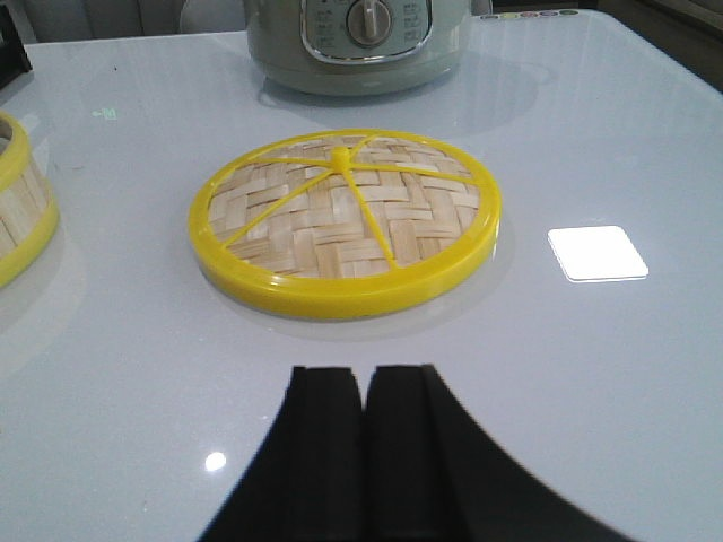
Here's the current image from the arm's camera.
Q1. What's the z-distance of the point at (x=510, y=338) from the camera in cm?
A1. 31.2 cm.

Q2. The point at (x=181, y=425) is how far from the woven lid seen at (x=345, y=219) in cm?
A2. 15.5 cm.

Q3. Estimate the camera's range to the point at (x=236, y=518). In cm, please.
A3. 6.9 cm.

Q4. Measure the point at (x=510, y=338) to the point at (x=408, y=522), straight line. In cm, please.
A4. 25.1 cm.

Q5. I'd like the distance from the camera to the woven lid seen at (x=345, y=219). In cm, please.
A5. 35.6 cm.

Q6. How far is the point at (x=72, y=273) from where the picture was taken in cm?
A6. 37.7 cm.

